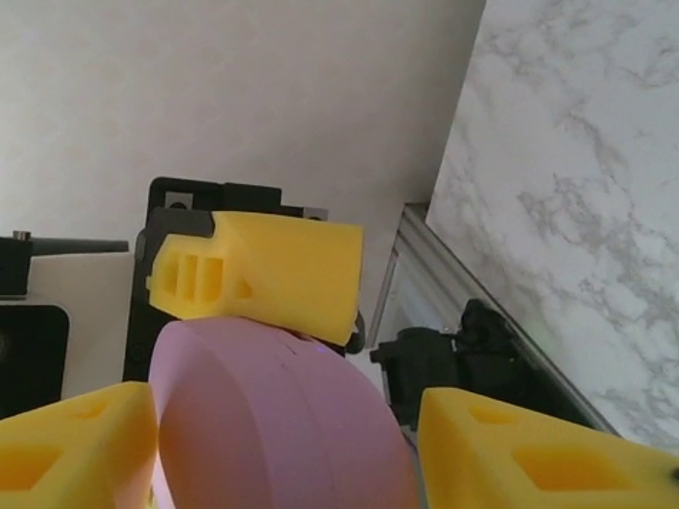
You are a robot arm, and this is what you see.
the rounded pink case at (274,439) range from camera:
7.7 cm
side shift to align with the rounded pink case at (274,439):
0.2 cm left
